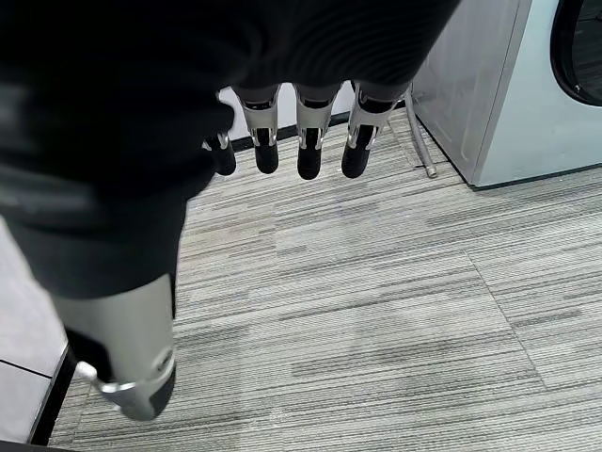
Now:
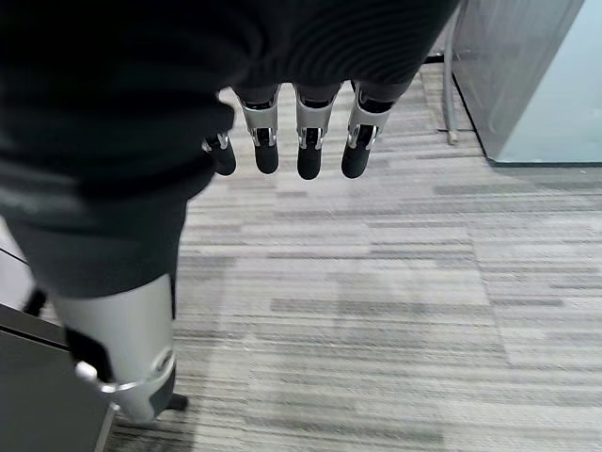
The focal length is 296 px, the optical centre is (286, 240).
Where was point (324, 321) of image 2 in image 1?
[350, 379]
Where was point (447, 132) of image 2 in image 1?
[424, 167]
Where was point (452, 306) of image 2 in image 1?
[475, 337]
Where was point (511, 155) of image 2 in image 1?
[490, 178]
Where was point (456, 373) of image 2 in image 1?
[498, 409]
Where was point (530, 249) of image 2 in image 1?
[534, 264]
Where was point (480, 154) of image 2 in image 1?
[460, 182]
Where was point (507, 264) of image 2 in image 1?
[516, 283]
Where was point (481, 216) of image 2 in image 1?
[477, 240]
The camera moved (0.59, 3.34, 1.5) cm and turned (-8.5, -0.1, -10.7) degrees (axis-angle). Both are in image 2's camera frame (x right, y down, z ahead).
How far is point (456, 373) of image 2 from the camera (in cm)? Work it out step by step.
In image 1: (498, 409)
Lens distortion: small
With the camera's turn undone = (498, 409) rotated by (8.5, 0.1, 10.7) degrees = (454, 388)
Disparity in y = 388 − 373 = 15 px
Pixels from centre = 388 − 240 = 148 px
Depth = (focal length × move down − pixels from centre × move ahead) / disparity = (296 × 3.34 − 148 × 1.5) / 15 = (988.64 − 222) / 15 = 766.64 / 15 = 51.1 cm
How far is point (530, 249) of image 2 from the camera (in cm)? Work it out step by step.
In image 1: (534, 264)
Lens distortion: small
With the camera's turn undone = (534, 264) rotated by (8.5, 0.1, 10.7) degrees = (527, 265)
Disparity in y = 265 − 249 = 16 px
Pixels from centre = 265 − 240 = 25 px
Depth = (focal length × move down − pixels from centre × move ahead) / disparity = (296 × 3.34 − 25 × 1.5) / 16 = (988.64 − 37.5) / 16 = 951.14 / 16 = 59.4 cm
